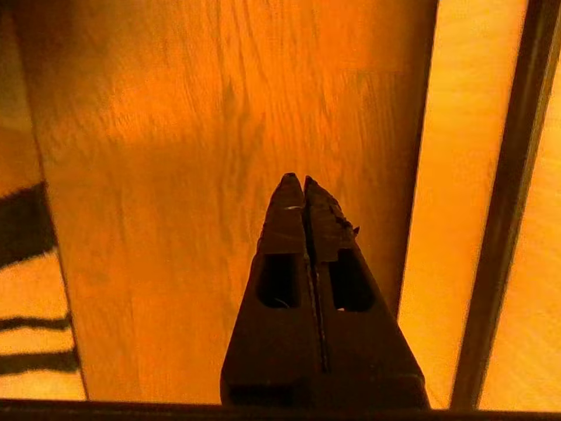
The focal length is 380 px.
Let me know the depth of the spot at 120,283.
Approximately 52.0 centimetres.
Could you check which is nearer to the camera, the spot at 14,35 or the spot at 551,75?
It's the spot at 551,75.
Need depth of the spot at 346,156 from the camera.
The spot at 346,156 sits about 54.3 centimetres away.
Report the depth value at the spot at 238,142.
Maybe 50.1 centimetres.
From this vantage point, how far off is the spot at 71,214?
47.6 centimetres, roughly.
